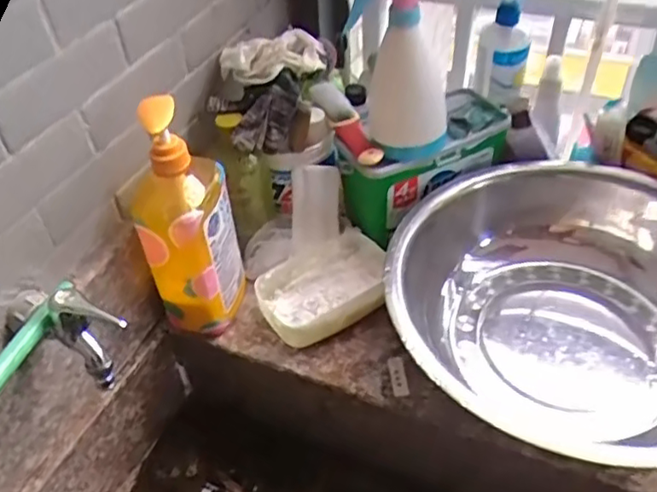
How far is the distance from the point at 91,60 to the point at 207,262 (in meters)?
0.208

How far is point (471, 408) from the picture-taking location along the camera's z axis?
0.513 m

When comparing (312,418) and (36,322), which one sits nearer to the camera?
(36,322)

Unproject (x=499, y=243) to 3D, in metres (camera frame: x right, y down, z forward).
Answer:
(0.188, -0.003, 0.706)

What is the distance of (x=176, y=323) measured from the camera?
68.8 centimetres

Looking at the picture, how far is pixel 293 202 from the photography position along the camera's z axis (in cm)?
75.0

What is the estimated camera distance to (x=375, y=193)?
704mm

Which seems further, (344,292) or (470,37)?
(470,37)

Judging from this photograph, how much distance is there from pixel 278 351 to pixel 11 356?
0.274 metres

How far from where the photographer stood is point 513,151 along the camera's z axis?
0.760 meters

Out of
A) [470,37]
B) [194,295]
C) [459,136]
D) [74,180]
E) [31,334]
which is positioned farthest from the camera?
[470,37]

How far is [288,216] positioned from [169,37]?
0.250 m

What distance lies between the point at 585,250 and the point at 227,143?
16.10 inches

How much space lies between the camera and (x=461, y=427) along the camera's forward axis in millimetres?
598

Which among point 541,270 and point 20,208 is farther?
point 541,270

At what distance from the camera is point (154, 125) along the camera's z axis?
526mm

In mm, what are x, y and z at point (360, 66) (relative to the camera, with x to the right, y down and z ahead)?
(46, -257, 917)

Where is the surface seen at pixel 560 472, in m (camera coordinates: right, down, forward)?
(0.208, 0.204, 0.575)

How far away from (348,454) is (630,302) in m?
0.351

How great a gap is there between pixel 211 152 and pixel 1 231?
23.9 centimetres

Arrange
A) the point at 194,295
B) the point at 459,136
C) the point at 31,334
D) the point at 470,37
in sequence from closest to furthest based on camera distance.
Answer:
the point at 31,334
the point at 194,295
the point at 459,136
the point at 470,37

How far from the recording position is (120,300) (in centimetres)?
64.1

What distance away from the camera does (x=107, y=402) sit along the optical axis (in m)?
0.651
